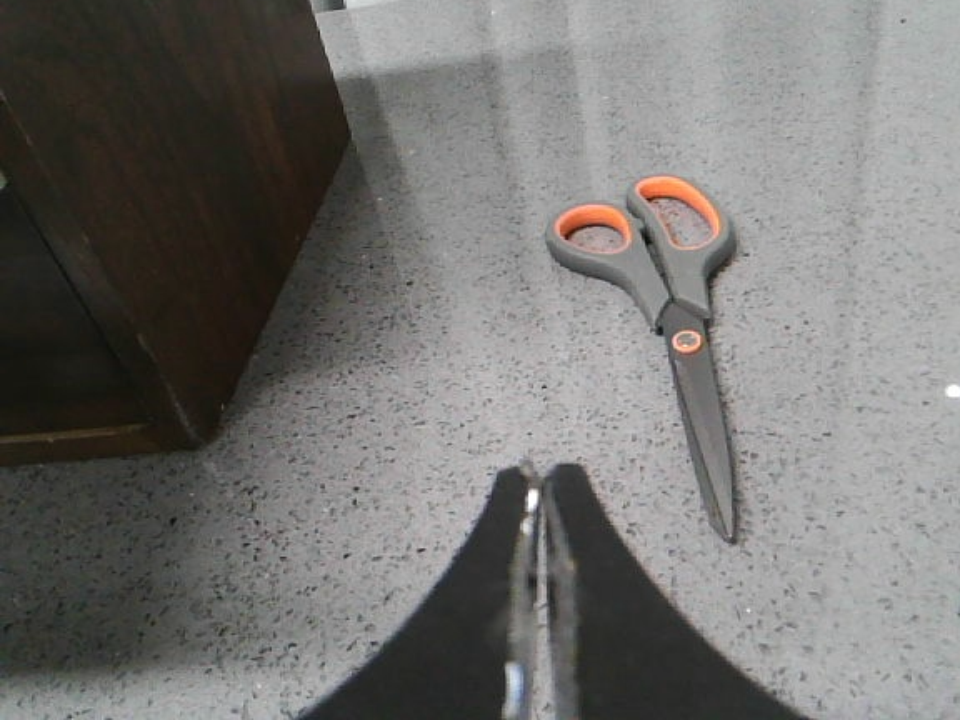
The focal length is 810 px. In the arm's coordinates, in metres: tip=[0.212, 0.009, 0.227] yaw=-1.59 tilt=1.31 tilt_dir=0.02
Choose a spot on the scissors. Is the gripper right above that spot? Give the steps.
Scissors: at (664, 295)
Where the gripper would land: below the image
Error right in the image ≈ 0.036 m
Error up in the image ≈ 0.187 m
Image right, in the arm's axes = (cos(yaw), sin(yaw)) = (cos(-1.59), sin(-1.59)) = (-0.019, -1.000)
Image up, in the arm's axes = (-sin(yaw), cos(yaw)) = (1.000, -0.019)
Move = error right × image right + error up × image up = 0.036 × (-0.019, -1.000) + 0.187 × (1.000, -0.019) = (0.186, -0.040) m
Target = tip + move = (0.212, 0.009) + (0.186, -0.040) = (0.398, -0.031) m
Distance to move = √(0.186² + (-0.040)²) = 0.190 m
Lined up (within 0.02 m)? 0.190 ≥ 0.02, so no
